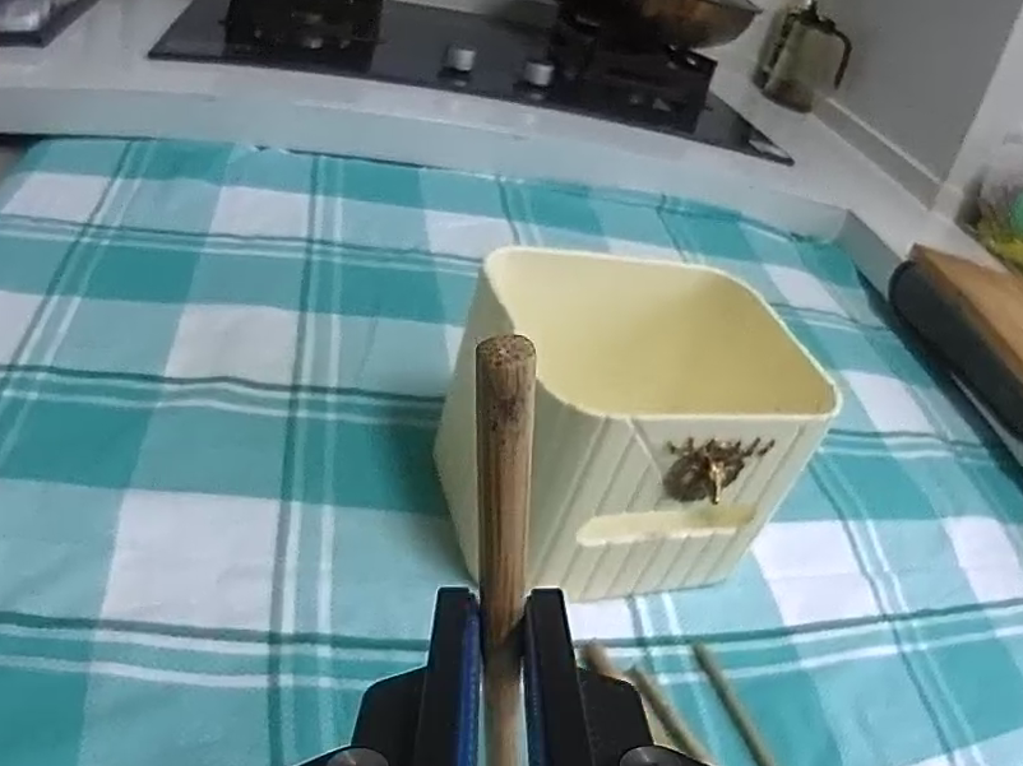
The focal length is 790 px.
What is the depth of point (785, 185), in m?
0.806
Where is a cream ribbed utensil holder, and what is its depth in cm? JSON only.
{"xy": [634, 450], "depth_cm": 30.8}
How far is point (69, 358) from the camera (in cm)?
41.5
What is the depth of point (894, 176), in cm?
100.2
